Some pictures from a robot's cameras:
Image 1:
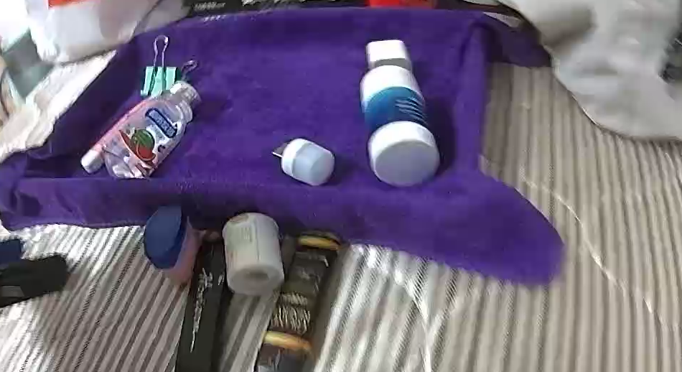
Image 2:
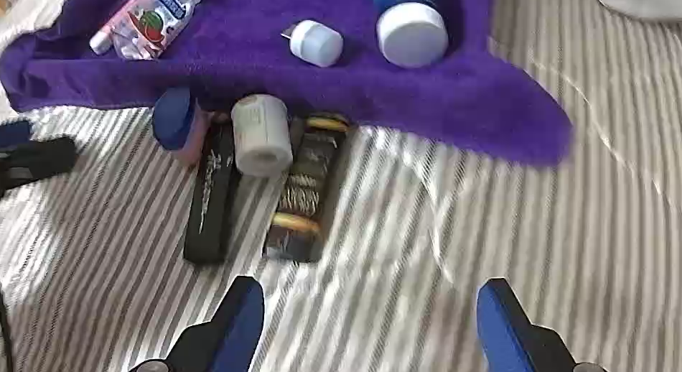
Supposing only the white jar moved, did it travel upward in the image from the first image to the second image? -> yes
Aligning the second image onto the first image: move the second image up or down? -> down
